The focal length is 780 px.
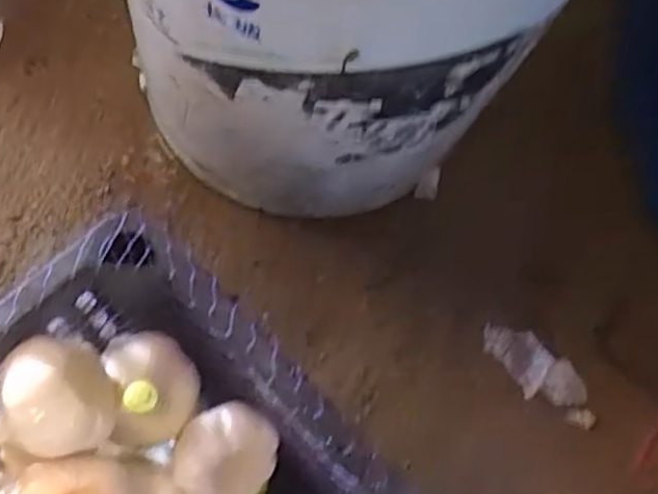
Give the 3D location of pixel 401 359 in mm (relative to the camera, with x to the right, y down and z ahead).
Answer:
(53, 84, 593)

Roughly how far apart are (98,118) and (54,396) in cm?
33.2

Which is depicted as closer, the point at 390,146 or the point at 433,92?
the point at 433,92

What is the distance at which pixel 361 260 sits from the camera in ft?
1.98

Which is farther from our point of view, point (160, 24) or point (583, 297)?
point (583, 297)

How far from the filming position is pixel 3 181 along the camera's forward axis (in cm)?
58.8

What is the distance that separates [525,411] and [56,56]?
1.501 feet

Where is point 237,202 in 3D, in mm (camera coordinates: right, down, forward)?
(-72, -35, 606)

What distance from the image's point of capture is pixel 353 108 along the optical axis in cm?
44.2

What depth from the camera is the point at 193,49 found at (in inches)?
16.97

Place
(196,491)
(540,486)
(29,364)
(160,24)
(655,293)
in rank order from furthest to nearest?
(655,293) > (540,486) > (160,24) > (196,491) > (29,364)

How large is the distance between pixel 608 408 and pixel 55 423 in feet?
1.36

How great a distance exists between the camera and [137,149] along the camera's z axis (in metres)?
0.61

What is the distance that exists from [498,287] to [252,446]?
10.99 inches

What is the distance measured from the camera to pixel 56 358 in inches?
13.29

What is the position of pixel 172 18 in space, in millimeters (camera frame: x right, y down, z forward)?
(-85, -124, 420)

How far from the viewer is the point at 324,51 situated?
38.7cm

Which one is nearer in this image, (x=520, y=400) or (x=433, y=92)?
(x=433, y=92)

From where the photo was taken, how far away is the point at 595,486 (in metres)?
0.57

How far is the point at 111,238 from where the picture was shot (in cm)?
34.9

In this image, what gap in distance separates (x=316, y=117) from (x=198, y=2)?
9.7cm

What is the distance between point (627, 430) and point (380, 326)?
188mm

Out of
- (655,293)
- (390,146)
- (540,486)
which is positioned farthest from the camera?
(655,293)
